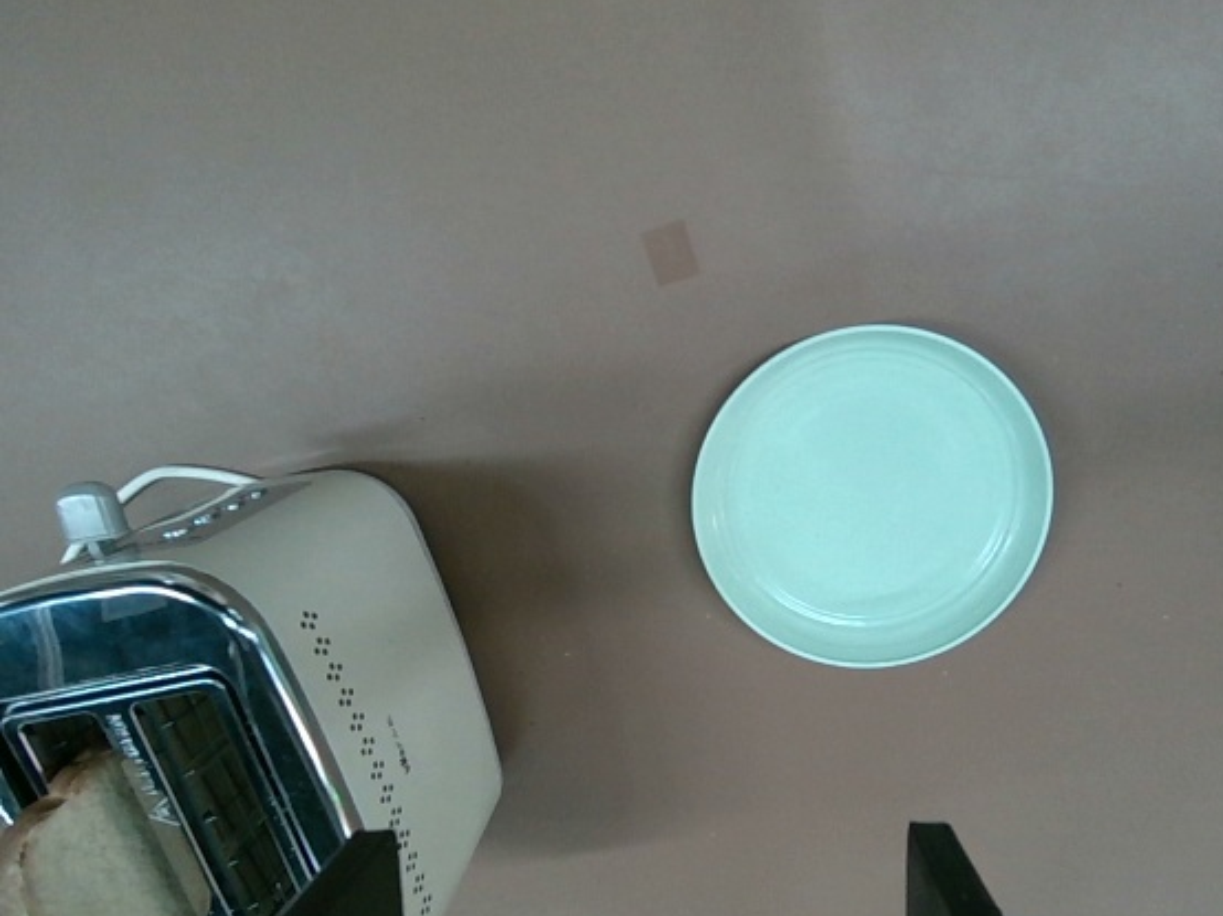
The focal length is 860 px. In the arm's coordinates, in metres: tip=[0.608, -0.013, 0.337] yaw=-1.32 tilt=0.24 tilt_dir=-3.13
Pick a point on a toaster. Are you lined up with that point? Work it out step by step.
Toaster: at (376, 645)
Going straight down, the gripper lands at: (728, 443)
Gap right in the picture ≈ -0.172 m
Gap up in the picture ≈ -0.078 m
Picture right, in the arm's axes = (cos(yaw), sin(yaw)) = (cos(-1.32), sin(-1.32)) = (0.248, -0.969)
Picture up, in the arm's axes = (-sin(yaw), cos(yaw)) = (0.969, 0.248)
Move = gap right × picture right + gap up × picture up = -0.172 × (0.248, -0.969) + (-0.078) × (0.969, 0.248) = (-0.118, 0.147) m
New position = tip + move = (0.608, -0.013) + (-0.118, 0.147) = (0.490, 0.134) m
Length of the move = √((-0.118)² + 0.147²) = 0.189 m
Lined up (within 0.02 m)? 0.189 ≥ 0.02, so no
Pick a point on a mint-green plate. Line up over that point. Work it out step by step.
Mint-green plate: at (870, 497)
Going straight down, the gripper lands at: (728, 443)
Gap right in the picture ≈ 0.081 m
Gap up in the picture ≈ -0.033 m
Picture right, in the arm's axes = (cos(yaw), sin(yaw)) = (cos(-1.32), sin(-1.32)) = (0.248, -0.969)
Picture up, in the arm's axes = (-sin(yaw), cos(yaw)) = (0.969, 0.248)
Move = gap right × picture right + gap up × picture up = 0.081 × (0.248, -0.969) + (-0.033) × (0.969, 0.248) = (-0.012, -0.087) m
New position = tip + move = (0.608, -0.013) + (-0.012, -0.087) = (0.596, -0.100) m
Length of the move = √((-0.012)² + (-0.087)²) = 0.088 m
Lined up to begin with (within 0.02 m)? 0.088 ≥ 0.02, so no
